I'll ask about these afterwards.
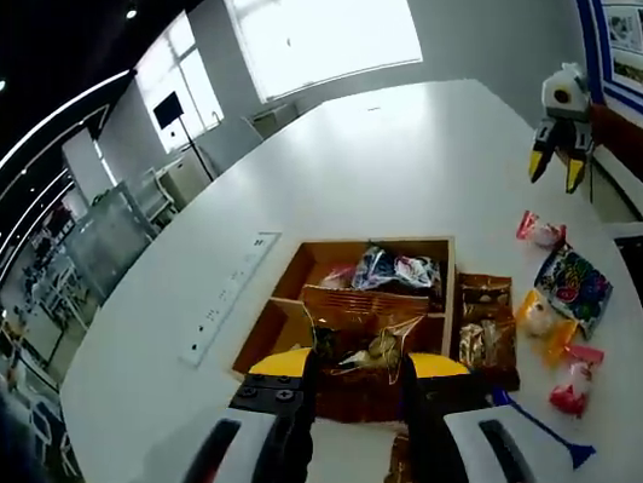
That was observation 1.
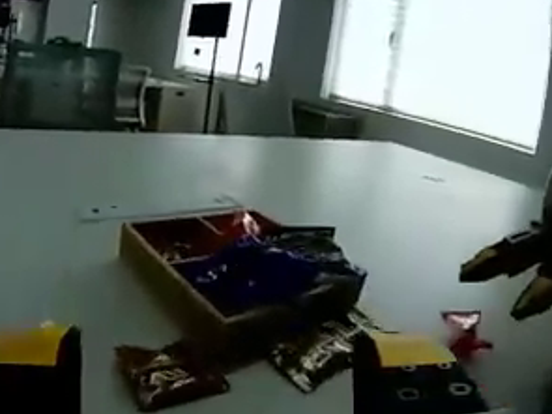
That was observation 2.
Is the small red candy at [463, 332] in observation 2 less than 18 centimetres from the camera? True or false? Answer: False.
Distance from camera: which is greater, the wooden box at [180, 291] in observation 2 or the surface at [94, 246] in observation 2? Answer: surface at [94, 246] in observation 2
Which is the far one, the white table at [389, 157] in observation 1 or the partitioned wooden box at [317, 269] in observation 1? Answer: white table
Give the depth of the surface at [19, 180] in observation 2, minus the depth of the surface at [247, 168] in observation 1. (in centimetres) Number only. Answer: -36.6
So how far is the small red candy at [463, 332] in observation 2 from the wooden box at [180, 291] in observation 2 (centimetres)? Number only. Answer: 30.2
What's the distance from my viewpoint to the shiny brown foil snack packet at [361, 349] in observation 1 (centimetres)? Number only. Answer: 11.1
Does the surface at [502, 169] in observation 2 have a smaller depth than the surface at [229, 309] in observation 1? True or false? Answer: False.
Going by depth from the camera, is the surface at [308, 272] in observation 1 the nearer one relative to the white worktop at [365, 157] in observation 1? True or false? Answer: True.
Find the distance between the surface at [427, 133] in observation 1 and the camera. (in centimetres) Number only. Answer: 61.4
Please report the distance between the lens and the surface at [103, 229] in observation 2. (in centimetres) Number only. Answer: 49.5
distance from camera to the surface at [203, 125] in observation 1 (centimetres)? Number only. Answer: 293.8
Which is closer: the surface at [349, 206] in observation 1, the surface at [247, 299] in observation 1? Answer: surface at [247, 299] in observation 1
